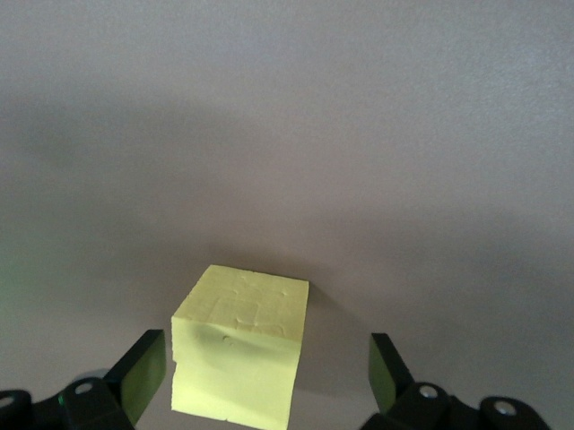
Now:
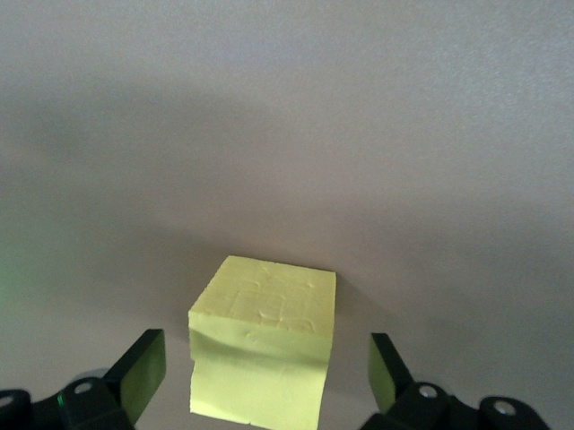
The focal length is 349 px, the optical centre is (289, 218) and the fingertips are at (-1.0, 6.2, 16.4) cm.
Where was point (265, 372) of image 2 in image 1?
[240, 373]
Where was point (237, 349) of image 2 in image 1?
[215, 352]
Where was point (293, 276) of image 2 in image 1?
[269, 284]
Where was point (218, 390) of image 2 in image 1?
[197, 389]
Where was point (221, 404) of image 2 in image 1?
[199, 402]
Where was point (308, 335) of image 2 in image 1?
[279, 339]
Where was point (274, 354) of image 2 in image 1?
[248, 356]
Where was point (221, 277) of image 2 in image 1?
[203, 285]
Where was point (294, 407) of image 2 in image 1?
[267, 405]
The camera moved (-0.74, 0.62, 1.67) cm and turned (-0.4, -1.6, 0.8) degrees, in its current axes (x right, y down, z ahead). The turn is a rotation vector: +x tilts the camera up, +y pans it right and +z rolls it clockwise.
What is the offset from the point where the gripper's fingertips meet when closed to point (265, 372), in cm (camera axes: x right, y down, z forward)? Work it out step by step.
In image 1: (240, 373)
Lens distortion: small
Without the rotation = (240, 373) rotated by (0.4, 1.6, -0.8) degrees = (252, 370)
Disparity in x = 252 - 265 = -13 px
Pixels from centre = 252 - 289 = -37 px
Depth = (focal length * move right - pixels from centre * move ahead) / disparity = (349 * (-0.74) - (-37) * 1.67) / (-13) = (-258.26 - (-61.79)) / (-13) = -196.47 / (-13) = 15.1 cm
Right of the camera = (x - centre x) * depth / focal length = (265 - 289) * 15.1 / 349 = -1.0 cm
Down from the camera = (y - centre y) * depth / focal length = (372 - 218) * 15.1 / 349 = 6.7 cm
Offset = (right, down, depth) - fingertips = (-1.0, 6.7, 15.1) - (-1.0, 6.2, 16.4) = (0.0, 0.5, -1.3) cm
If I closed now, would that point be between the fingertips? yes
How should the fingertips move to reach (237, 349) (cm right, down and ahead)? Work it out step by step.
In image 1: (215, 352)
Lens distortion: small
Without the rotation = (215, 352) rotated by (0.4, 1.6, -0.8) degrees = (227, 349)
Disparity in x = 227 - 237 = -10 px
Pixels from centre = 227 - 289 = -62 px
Depth = (focal length * move right - pixels from centre * move ahead) / disparity = (349 * (-0.74) - (-62) * 1.67) / (-10) = (-258.26 - (-103.54)) / (-10) = -154.72 / (-10) = 15.5 cm
Right of the camera = (x - centre x) * depth / focal length = (237 - 289) * 15.5 / 349 = -2.3 cm
Down from the camera = (y - centre y) * depth / focal length = (349 - 218) * 15.5 / 349 = 5.8 cm
Offset = (right, down, depth) - fingertips = (-2.3, 5.8, 15.5) - (-1.0, 6.2, 16.4) = (-1.3, -0.4, -0.9) cm
If I closed now, would that point be between the fingertips? yes
